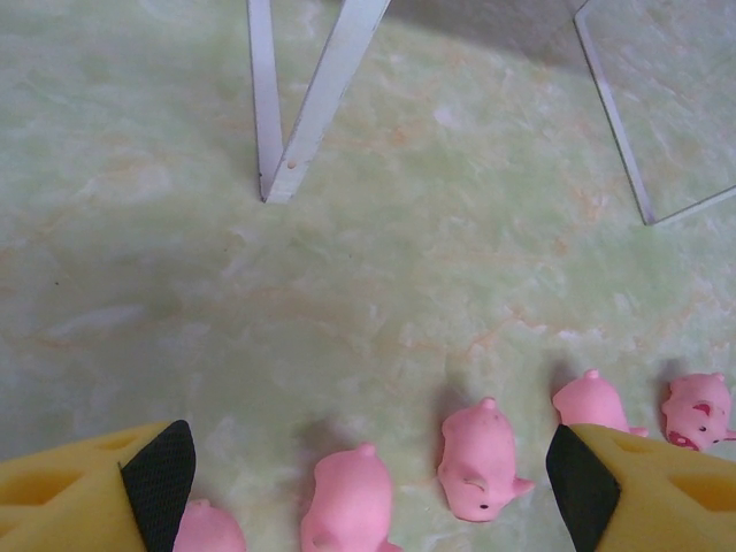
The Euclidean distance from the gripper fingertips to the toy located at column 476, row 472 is 10.5cm.
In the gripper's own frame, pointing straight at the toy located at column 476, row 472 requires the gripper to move down.
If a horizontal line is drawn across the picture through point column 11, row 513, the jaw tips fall above it.
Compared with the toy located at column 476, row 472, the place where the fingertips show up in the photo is higher.
